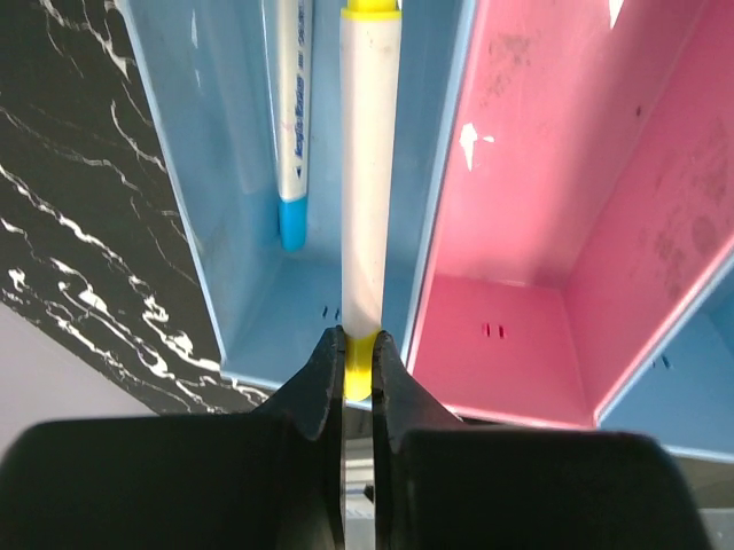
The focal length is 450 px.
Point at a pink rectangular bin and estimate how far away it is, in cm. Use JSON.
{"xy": [585, 224], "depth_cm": 19.3}
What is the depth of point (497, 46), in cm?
15.0
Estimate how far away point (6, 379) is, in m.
0.33
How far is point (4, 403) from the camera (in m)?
0.32
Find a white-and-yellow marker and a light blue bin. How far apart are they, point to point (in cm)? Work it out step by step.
White-and-yellow marker: pixel (371, 22), depth ≈ 8.3 cm
Light blue bin: pixel (273, 300), depth ≈ 20.6 cm
Offset across the image ≈ 7.3 cm
Depth offset = 20.6 − 8.3 = 12.3 cm
Distance = √(offset across the image² + depth offset²) = √(7.3² + 12.3²) = 14.3 cm
